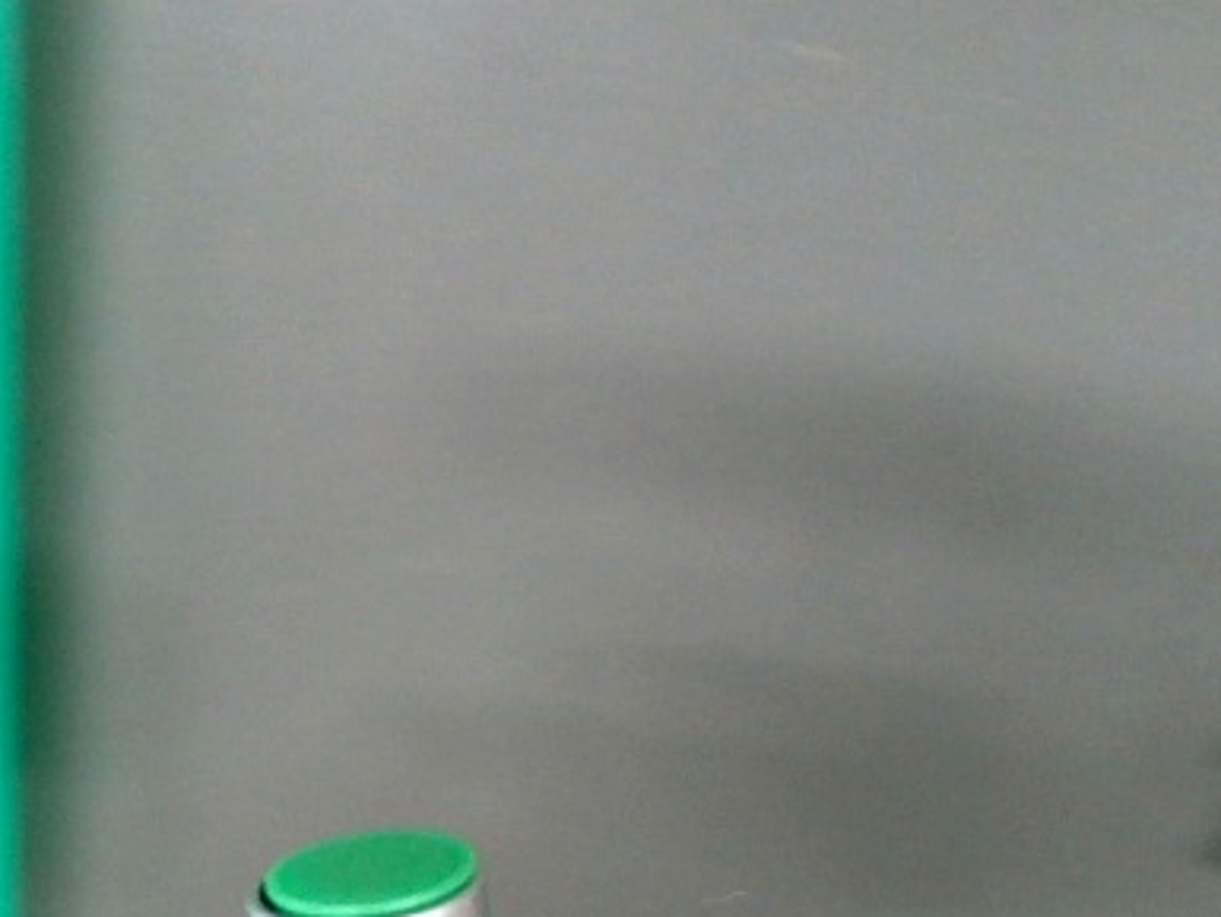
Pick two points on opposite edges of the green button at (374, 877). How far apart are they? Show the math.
Real span ≈ 2.4 cm
Edge pixels: (267, 877), (474, 877)
Apparent span = 474 - 267 = 207 px
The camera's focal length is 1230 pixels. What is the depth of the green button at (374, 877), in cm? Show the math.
Distance from the camera = focal length * real span / apparent span = 1230 * 2.4 / 207 = 14.3 cm
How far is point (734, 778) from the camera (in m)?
0.339
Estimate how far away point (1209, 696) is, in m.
0.313
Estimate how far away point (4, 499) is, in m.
0.307
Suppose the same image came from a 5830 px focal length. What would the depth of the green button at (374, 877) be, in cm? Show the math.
Distance from the camera = focal length * real span / apparent span = 5830 * 2.4 / 207 = 67.6 cm
